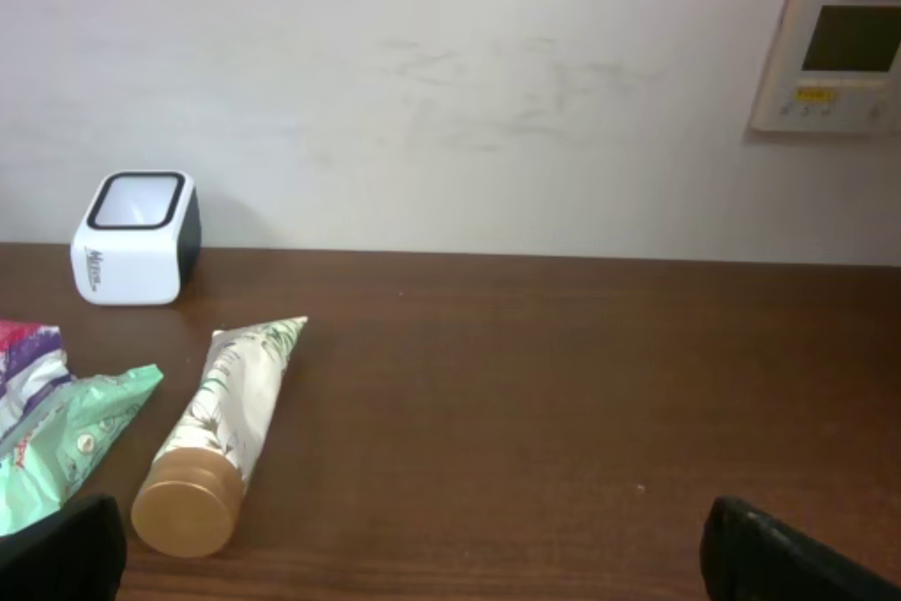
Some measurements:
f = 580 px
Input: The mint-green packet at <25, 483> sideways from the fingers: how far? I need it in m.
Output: Left 0.188 meters
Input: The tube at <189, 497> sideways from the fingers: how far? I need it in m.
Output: Left 0.103 meters
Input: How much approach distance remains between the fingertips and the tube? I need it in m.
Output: 0.136 meters
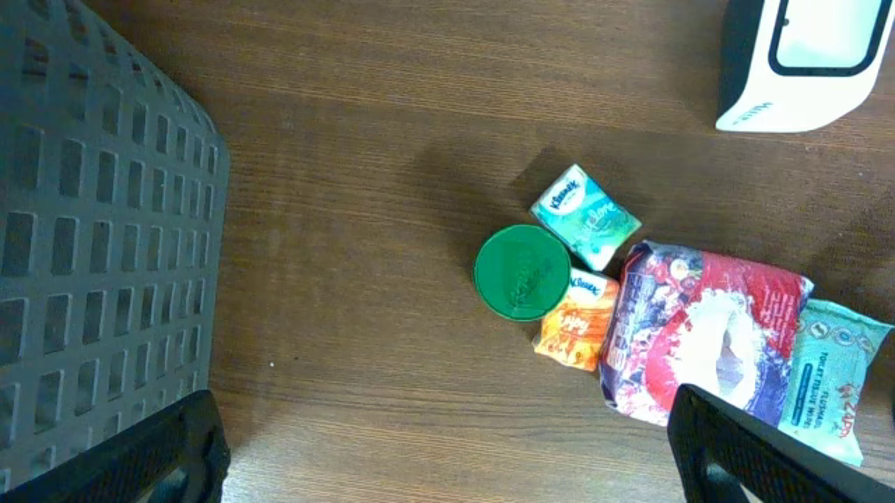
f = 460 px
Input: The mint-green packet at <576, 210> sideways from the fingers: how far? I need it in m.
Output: Right 0.102 meters
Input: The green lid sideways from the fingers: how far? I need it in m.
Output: Right 0.051 meters
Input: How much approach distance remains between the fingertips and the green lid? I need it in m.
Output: 0.203 meters
